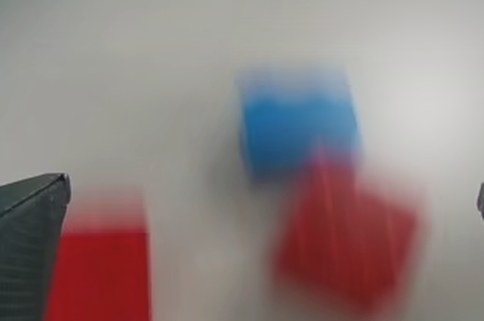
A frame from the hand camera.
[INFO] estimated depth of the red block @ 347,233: 15.1 cm
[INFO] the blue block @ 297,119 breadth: 3.3 cm
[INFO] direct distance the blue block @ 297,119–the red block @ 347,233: 4.0 cm
